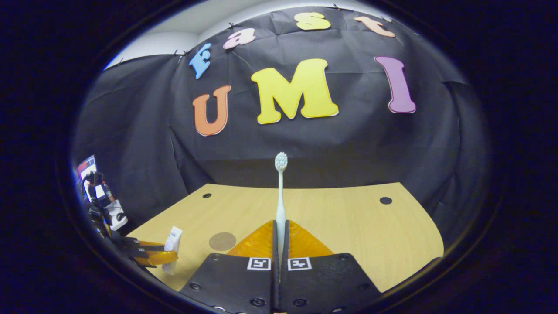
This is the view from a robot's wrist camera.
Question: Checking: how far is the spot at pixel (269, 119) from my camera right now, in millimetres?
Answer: 599mm

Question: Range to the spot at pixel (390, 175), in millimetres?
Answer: 490mm

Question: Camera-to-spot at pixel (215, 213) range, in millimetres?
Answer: 488mm

